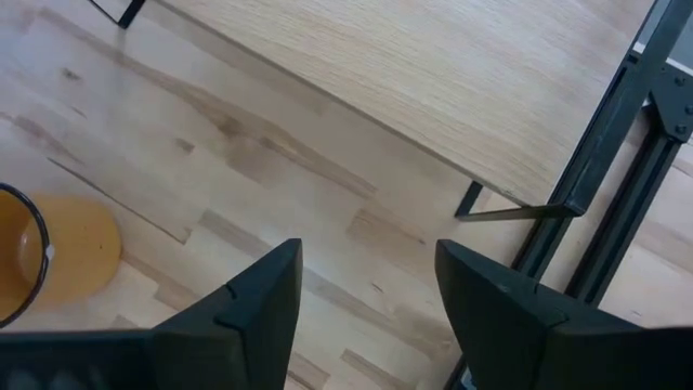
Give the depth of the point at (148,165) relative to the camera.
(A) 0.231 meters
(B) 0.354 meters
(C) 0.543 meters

B

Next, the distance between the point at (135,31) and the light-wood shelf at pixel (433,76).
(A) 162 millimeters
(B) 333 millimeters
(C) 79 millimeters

B

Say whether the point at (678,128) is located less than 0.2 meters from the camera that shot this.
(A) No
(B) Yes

A

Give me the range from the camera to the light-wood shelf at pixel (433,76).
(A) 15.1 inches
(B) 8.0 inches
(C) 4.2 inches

B

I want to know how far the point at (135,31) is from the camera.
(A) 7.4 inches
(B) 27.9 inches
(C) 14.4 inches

C

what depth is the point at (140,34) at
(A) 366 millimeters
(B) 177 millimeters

A

